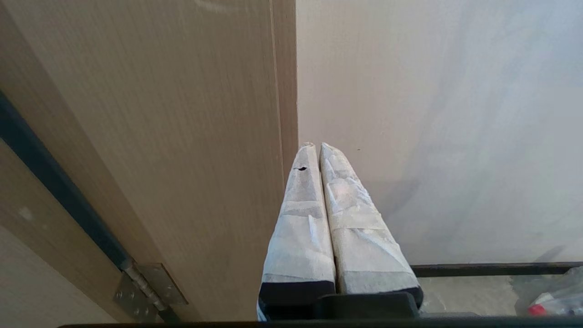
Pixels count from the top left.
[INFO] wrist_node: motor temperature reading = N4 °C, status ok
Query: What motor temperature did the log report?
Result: The log reported a motor temperature of N4 °C.
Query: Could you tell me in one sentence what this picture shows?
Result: A gripper with fingers wrapped in whitish tape points toward a wood-grain panel with a metal hinge and a pale wall, with a bit of grey floor at the lower right.
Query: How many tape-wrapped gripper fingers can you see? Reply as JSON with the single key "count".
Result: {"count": 2}
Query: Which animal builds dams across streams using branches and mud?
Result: Beavers build dams across streams using branches and mud.
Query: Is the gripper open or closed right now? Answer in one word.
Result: Closed
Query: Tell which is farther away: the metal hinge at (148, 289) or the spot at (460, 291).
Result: the spot at (460, 291)
